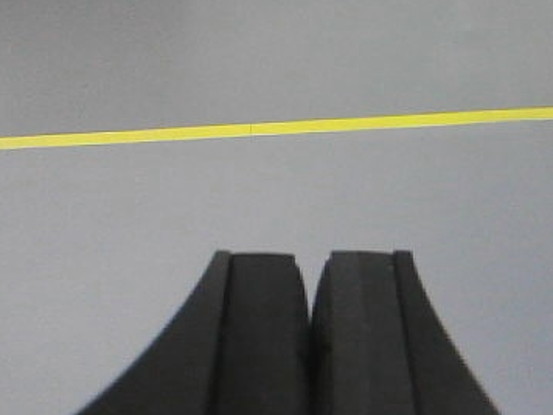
measured distance the spot at (126, 30) to the spot at (292, 350) (feet) ... 7.6
the spot at (227, 20) z-depth (feet) ... 7.7
distance from camera to the spot at (339, 376) (feet) ... 0.3
the spot at (263, 131) distance from lens (feet) ... 6.0
the spot at (160, 55) distance from viewpoint (feet) ... 7.2
the spot at (115, 167) distance from viewpoint (feet) ... 5.7
lens-to-spot at (292, 350) distance (feet) ... 0.4
depth to the spot at (126, 30) (feet) ... 7.6
